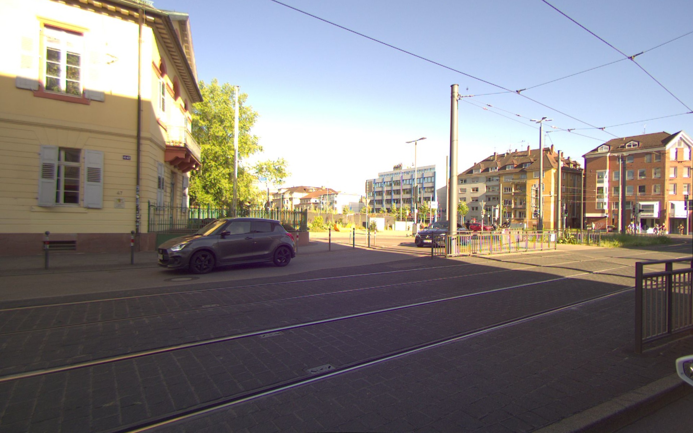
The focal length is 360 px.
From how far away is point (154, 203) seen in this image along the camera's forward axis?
1424cm

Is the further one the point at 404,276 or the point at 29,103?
the point at 29,103

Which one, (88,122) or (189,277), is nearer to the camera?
(189,277)

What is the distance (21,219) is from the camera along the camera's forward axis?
39.4 ft

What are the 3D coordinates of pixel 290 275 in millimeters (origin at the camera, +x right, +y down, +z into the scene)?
(-1383, 1284, 8359)

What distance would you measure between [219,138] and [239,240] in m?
45.6

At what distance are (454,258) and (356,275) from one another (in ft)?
16.5

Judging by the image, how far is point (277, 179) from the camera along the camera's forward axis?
61404mm

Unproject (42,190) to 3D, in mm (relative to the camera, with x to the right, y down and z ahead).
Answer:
(-10475, -936, 12145)

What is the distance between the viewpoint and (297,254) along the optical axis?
11.4 metres

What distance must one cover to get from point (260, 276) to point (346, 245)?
385 inches

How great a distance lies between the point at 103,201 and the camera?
43.4 feet

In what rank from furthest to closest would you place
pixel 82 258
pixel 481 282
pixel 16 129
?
pixel 16 129
pixel 82 258
pixel 481 282

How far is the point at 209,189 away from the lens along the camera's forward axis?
5517 cm

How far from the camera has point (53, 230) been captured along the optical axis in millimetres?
12454

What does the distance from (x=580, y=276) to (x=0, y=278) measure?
13752 mm

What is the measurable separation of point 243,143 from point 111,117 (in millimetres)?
39805

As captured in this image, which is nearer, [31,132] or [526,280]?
[526,280]

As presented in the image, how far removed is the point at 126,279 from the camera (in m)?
8.02

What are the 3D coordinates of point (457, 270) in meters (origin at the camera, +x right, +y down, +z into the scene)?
(2.90, 1.33, 9.57)

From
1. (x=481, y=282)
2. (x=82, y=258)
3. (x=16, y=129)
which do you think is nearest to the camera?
(x=481, y=282)

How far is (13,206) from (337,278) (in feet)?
38.5

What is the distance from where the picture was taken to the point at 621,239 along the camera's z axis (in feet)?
75.4
